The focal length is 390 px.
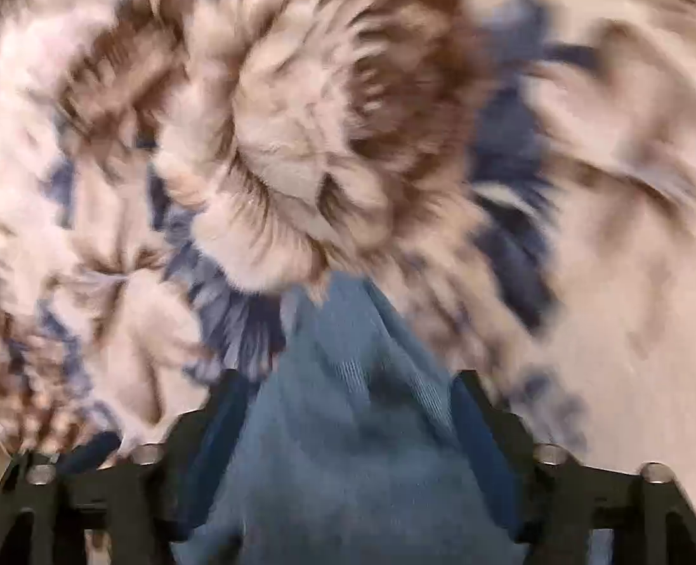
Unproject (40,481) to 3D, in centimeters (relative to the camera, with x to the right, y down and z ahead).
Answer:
(-6.1, 4.0, 5.3)

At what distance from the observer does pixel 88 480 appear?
5.8cm

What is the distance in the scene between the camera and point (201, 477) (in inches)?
2.80

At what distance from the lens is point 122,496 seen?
0.056 metres

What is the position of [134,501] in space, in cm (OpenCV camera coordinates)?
(-3.9, 4.0, 5.5)

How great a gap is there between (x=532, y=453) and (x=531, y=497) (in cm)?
1.2

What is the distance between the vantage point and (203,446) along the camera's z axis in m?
0.076

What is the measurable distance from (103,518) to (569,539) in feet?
0.270

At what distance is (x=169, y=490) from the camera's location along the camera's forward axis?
0.062 meters

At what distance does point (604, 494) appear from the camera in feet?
0.180

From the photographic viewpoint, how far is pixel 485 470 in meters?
0.078

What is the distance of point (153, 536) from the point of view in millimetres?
48

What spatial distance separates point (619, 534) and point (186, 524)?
0.086 metres

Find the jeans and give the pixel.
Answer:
(351, 478)
